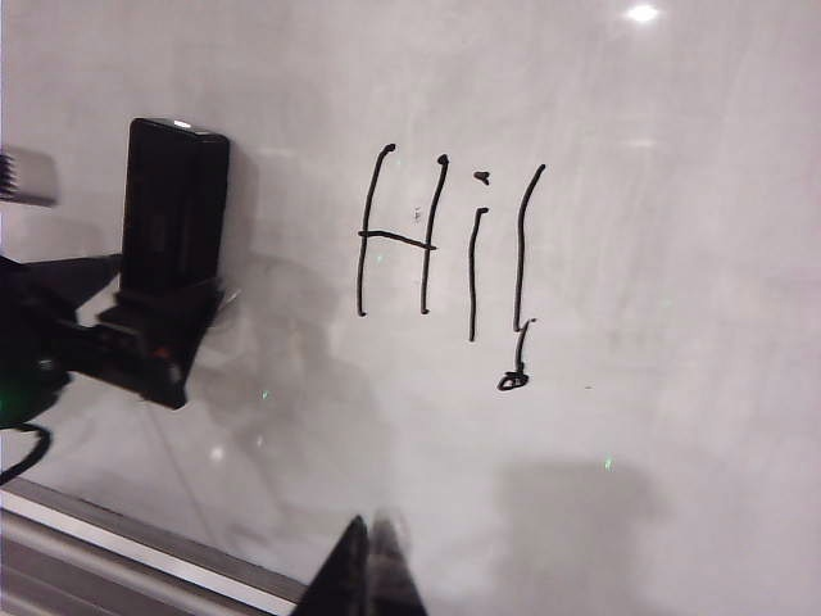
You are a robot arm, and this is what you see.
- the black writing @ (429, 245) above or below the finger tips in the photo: above
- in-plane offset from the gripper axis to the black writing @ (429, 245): 0.010 m to the right, 0.055 m down
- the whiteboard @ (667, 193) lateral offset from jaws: 0.120 m to the right
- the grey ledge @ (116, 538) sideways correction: 0.226 m to the left
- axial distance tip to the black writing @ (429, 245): 0.223 m
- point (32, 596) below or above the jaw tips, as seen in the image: below
